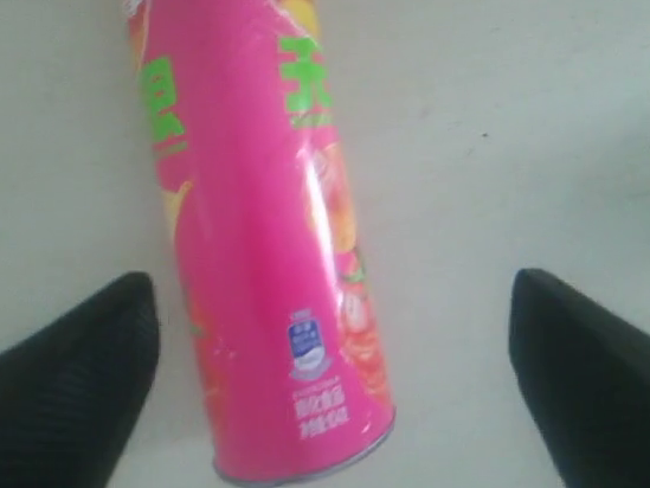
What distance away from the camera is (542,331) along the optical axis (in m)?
0.11

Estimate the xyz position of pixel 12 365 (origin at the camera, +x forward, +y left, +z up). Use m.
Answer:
(0.089, 0.046, -0.018)

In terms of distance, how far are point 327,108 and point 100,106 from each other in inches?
4.03

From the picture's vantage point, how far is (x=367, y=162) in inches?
10.41

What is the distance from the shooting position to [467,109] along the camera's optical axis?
0.894 feet

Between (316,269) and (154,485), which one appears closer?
(316,269)

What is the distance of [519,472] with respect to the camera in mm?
276

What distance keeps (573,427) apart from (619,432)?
0.02m

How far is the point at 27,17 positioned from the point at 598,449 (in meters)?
0.26

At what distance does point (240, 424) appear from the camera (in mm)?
196

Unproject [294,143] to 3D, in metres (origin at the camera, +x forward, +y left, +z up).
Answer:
(0.194, 0.010, 0.034)

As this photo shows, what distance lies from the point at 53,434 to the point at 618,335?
0.09 metres

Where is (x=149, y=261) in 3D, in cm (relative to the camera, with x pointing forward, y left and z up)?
(24.9, 7.4, -0.7)

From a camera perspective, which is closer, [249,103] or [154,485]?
[249,103]

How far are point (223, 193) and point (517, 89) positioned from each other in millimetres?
164

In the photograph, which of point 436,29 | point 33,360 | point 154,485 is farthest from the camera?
point 436,29

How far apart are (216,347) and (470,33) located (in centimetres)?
18.7

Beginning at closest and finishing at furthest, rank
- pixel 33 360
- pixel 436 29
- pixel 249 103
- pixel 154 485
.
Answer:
pixel 33 360 < pixel 249 103 < pixel 154 485 < pixel 436 29

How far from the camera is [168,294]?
250 millimetres

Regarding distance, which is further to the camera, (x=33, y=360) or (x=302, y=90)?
(x=302, y=90)

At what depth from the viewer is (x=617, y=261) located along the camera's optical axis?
28.5cm

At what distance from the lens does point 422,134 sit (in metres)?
0.27

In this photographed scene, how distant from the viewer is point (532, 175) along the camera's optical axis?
0.912 ft
